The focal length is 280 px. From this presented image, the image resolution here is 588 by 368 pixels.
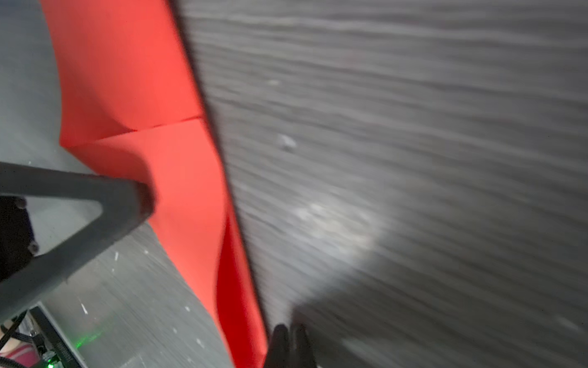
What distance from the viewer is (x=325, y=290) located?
0.277 feet

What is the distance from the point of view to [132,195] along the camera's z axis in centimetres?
11.4

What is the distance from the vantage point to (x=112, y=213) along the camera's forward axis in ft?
0.368

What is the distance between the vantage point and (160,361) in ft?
0.581

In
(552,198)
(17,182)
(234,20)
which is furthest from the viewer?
(17,182)

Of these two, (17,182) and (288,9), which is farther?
(17,182)

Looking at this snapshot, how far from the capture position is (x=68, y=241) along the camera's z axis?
11.0cm

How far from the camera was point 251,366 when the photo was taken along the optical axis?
0.360 ft

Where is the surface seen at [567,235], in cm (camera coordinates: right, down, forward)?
(4.8, 0.8, 4.8)

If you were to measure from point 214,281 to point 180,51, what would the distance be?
0.258ft

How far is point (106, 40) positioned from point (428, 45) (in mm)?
102

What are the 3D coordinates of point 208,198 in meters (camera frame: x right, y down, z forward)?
(-0.030, 0.005, 0.098)

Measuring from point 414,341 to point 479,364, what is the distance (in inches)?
0.55

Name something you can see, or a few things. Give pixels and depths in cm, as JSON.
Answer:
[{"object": "red point", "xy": [247, 341], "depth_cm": 10.8}]

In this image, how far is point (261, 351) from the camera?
10.7 cm

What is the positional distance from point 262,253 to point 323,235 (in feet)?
0.086

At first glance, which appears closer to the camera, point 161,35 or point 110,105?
point 161,35

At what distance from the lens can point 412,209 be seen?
0.204 feet
